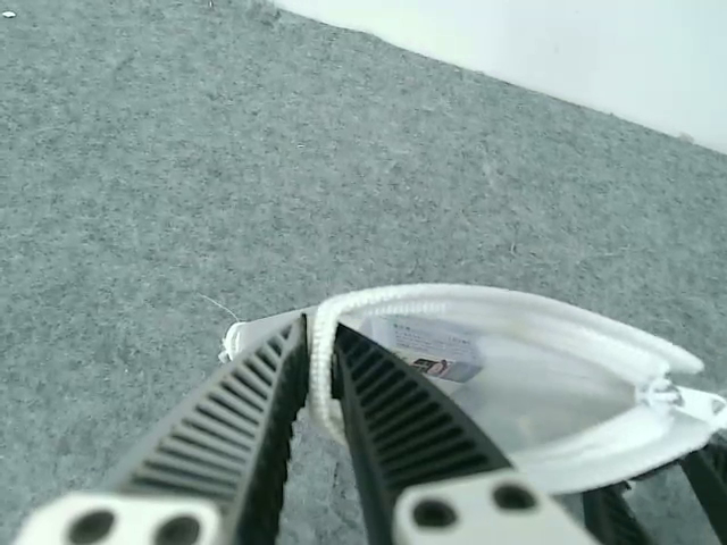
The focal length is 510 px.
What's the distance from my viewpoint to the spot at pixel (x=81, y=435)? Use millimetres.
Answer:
296 millimeters
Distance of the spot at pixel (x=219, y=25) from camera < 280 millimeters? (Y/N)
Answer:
N
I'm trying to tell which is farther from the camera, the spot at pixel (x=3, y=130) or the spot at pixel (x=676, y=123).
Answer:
the spot at pixel (x=676, y=123)
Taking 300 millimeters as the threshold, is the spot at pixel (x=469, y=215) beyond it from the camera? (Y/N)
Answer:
Y
